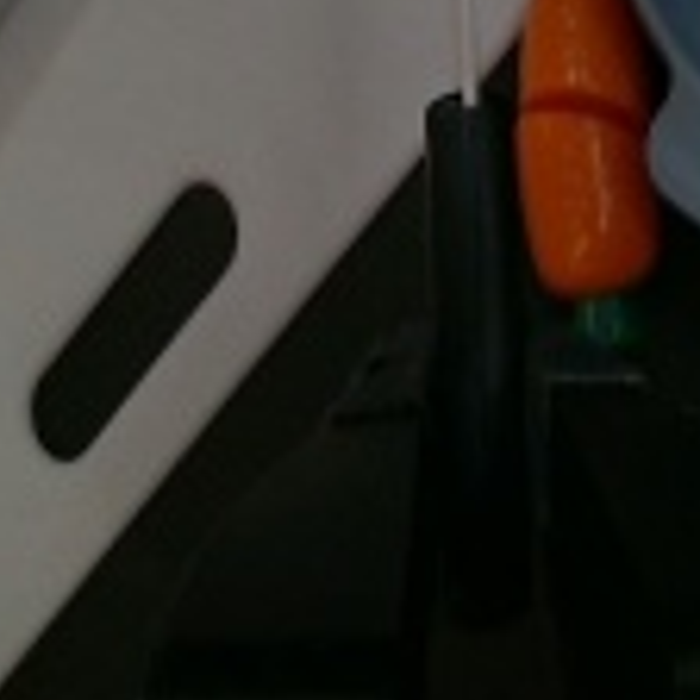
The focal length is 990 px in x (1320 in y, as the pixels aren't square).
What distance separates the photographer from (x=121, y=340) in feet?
1.000

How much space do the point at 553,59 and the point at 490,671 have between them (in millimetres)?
131

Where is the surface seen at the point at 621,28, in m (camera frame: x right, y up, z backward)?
(0.069, 0.061, -0.242)

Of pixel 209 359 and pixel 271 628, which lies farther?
pixel 209 359

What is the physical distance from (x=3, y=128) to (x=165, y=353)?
0.074 m

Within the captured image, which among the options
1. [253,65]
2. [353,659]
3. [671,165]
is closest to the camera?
[353,659]

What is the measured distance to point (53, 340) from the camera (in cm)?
31.1

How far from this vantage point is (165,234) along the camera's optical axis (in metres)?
0.298

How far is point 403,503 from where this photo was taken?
0.309 feet

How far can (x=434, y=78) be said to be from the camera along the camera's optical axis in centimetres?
27.3

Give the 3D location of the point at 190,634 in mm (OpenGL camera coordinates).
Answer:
(-12, -17, -79)

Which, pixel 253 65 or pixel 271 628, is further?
pixel 253 65

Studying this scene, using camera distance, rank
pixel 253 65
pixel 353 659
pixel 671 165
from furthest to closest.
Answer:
1. pixel 253 65
2. pixel 671 165
3. pixel 353 659

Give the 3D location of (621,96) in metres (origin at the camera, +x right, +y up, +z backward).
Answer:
(0.068, 0.048, -0.240)

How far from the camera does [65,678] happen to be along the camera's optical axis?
320 mm

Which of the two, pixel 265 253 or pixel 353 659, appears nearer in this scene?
pixel 353 659

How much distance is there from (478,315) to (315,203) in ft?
0.552

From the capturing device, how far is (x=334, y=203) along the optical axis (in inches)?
11.15

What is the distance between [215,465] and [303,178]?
0.070m

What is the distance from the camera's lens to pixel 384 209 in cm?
28.1

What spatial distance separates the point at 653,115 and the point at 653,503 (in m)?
0.173

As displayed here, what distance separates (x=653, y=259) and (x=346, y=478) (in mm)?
171

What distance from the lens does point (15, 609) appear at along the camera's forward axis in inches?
12.69
